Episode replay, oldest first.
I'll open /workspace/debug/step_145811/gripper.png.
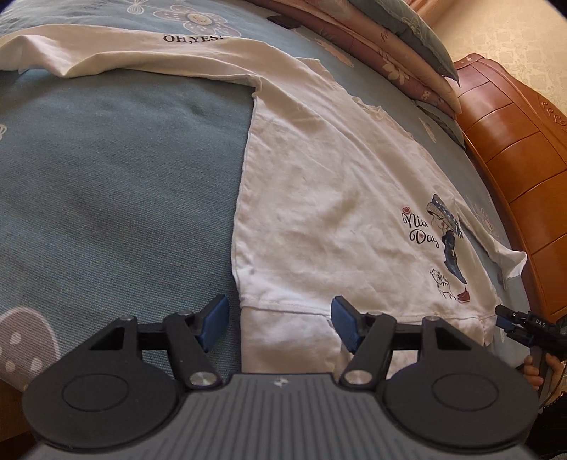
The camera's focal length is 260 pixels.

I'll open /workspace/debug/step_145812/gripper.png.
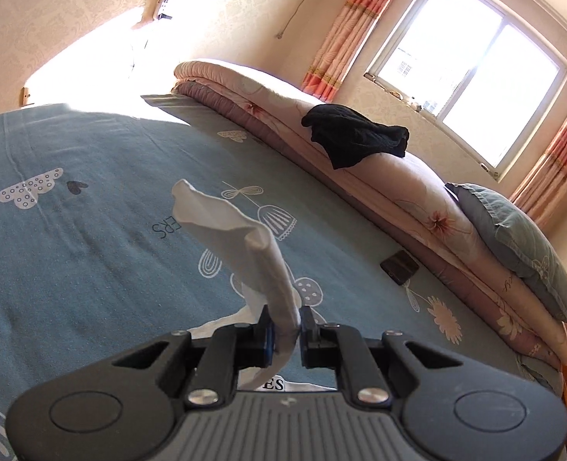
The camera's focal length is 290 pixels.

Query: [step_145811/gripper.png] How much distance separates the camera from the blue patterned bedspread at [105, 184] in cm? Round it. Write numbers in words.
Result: Fifteen centimetres
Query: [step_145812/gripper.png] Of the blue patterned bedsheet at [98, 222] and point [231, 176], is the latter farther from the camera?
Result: Yes
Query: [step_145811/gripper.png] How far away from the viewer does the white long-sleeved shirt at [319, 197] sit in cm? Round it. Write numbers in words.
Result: Twenty-five centimetres
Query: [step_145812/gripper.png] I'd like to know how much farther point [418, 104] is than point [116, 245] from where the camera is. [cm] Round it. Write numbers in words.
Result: One hundred sixty-seven centimetres
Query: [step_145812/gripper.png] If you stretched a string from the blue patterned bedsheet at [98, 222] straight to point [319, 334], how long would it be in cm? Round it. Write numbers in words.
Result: Thirty-nine centimetres
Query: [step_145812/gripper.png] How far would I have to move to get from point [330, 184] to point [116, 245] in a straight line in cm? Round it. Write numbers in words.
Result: Sixty-four centimetres
